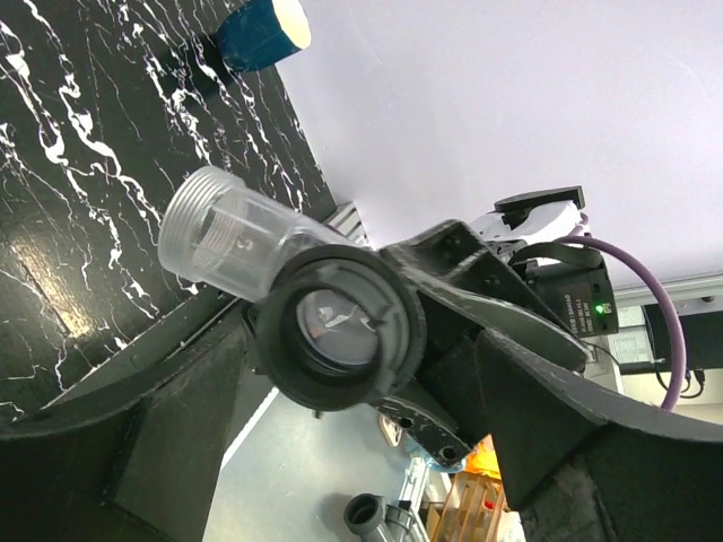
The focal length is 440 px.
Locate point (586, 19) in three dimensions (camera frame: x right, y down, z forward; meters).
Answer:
(0.320, -0.366, 0.623)

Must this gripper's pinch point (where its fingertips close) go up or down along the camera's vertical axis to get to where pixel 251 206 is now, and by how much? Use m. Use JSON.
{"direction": "up", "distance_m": 0.051}

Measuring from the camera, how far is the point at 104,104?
17.12 inches

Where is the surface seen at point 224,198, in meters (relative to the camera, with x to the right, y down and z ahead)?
(-0.063, -0.035, 0.199)

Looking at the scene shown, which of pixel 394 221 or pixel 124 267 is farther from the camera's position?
pixel 394 221

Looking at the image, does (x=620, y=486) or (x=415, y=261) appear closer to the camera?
(x=620, y=486)

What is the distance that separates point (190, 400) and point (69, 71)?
447mm

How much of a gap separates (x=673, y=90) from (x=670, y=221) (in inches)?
8.16

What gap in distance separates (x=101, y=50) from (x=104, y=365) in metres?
0.316

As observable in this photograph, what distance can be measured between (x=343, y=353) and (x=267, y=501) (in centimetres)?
43.1

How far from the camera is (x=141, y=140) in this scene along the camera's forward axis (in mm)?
466

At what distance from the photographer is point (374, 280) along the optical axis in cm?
16.7

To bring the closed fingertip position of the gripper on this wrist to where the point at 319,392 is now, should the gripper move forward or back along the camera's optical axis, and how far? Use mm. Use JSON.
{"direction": "forward", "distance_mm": 21}

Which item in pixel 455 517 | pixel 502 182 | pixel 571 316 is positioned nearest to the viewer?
pixel 571 316

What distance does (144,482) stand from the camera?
79mm

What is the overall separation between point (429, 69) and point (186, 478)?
2.445 ft

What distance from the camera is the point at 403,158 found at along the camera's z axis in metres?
0.808

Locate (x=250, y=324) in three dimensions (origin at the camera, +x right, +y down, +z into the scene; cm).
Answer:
(-14.2, 6.2, 55.4)

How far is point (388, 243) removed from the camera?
916mm

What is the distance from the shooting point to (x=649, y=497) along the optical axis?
0.060 m

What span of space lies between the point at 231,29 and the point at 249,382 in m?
0.461

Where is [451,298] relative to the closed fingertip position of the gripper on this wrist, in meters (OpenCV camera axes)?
(0.041, -0.009, 0.046)

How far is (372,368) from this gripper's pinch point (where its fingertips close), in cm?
2.6

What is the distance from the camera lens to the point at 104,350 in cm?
38.9

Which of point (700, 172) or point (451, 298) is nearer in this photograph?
point (451, 298)

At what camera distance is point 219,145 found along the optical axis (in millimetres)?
574

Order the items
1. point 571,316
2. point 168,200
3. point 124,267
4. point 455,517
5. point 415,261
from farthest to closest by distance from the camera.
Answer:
1. point 455,517
2. point 168,200
3. point 124,267
4. point 571,316
5. point 415,261
